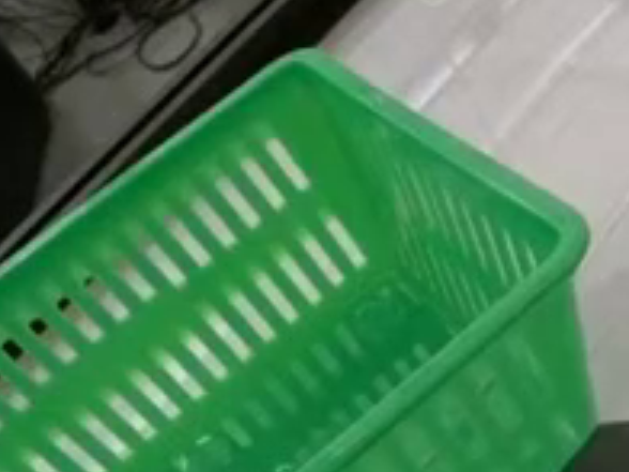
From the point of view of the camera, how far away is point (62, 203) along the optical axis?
34.1 centimetres

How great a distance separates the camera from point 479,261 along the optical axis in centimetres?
19.2

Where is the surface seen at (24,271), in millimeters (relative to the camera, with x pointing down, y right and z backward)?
(8, -58, -235)

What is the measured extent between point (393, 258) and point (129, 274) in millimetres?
59

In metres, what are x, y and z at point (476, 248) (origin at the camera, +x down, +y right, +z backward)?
(0.002, 0.030, -0.191)

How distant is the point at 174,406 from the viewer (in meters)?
0.253

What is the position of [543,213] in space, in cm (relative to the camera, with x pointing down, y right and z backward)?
(-0.4, 3.5, -15.7)

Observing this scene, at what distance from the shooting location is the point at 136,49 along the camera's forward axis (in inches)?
110.57

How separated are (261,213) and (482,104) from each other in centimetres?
8.6

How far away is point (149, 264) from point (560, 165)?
0.101 m

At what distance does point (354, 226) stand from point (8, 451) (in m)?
0.090

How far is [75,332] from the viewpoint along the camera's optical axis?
0.242 meters

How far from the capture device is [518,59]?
0.305 m

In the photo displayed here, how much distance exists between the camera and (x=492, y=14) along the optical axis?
0.332 meters

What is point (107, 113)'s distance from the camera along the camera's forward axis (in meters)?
2.616

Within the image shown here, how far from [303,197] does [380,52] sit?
118 millimetres

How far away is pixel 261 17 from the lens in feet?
1.225

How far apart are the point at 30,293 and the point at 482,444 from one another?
114mm
